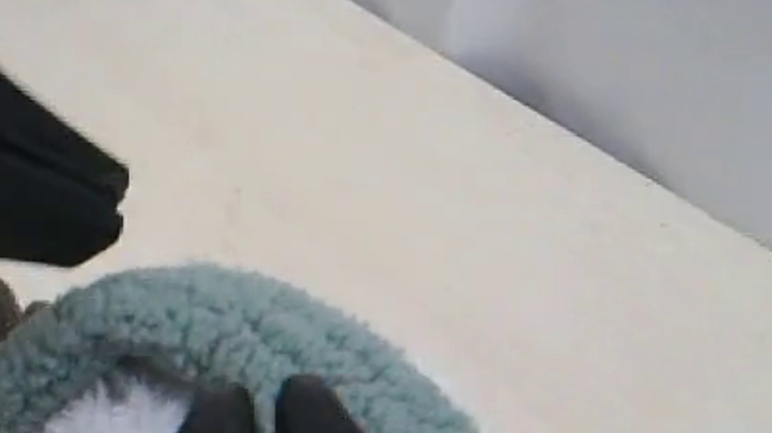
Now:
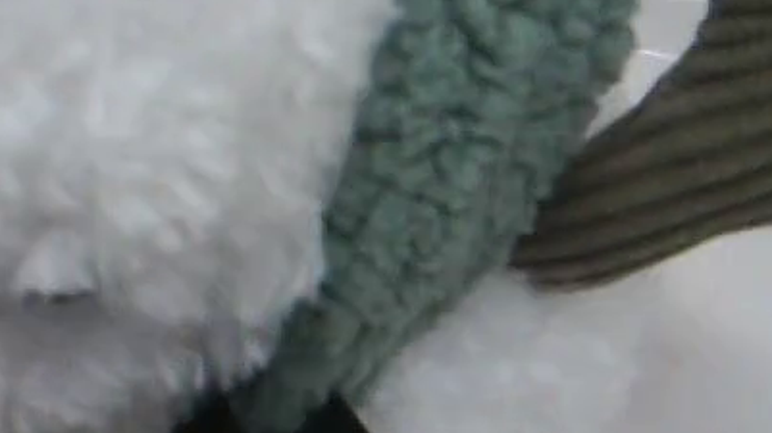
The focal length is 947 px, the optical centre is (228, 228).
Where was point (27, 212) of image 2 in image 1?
out of view
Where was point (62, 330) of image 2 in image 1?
out of view
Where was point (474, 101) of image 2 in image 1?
out of view
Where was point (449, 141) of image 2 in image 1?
out of view
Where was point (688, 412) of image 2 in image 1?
out of view
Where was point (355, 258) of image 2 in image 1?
out of view
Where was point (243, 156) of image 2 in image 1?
out of view
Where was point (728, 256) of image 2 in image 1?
out of view
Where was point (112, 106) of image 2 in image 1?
out of view
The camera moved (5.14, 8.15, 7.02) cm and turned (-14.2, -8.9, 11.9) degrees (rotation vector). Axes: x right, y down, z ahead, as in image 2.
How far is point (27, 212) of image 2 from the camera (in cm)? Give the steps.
Same point in image 1: out of view, so can't triangulate
Estimated depth: about 8.2 cm
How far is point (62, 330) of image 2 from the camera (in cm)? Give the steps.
Same point in image 1: out of view, so can't triangulate
Estimated depth: about 9.4 cm
